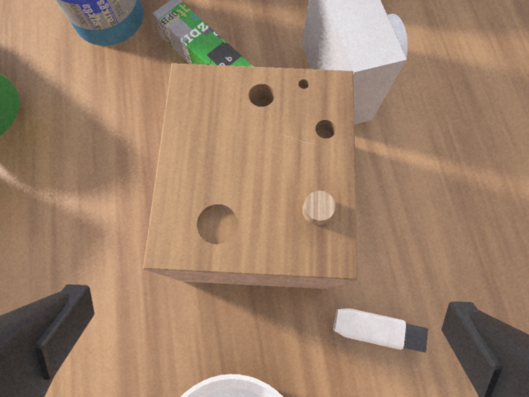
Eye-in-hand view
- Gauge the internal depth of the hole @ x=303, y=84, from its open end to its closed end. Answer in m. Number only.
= 0.005
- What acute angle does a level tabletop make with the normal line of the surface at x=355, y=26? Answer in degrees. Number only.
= 90
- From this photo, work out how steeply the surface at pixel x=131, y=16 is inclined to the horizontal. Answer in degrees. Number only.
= 89
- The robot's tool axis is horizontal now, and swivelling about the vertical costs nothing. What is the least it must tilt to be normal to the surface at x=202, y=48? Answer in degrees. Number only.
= 90
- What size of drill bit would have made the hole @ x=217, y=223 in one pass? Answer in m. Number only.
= 0.016
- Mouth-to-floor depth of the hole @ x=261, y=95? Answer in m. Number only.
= 0.012
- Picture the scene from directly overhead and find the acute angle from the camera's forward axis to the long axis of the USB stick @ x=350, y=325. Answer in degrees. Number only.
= 78
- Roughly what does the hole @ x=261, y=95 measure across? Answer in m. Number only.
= 0.011
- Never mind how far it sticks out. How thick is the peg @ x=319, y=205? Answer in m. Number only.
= 0.011
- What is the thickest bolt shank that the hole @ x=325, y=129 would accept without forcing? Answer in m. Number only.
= 0.009
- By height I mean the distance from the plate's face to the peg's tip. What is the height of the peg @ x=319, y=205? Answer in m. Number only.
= 0.007
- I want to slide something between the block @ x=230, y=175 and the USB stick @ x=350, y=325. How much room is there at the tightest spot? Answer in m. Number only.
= 0.011
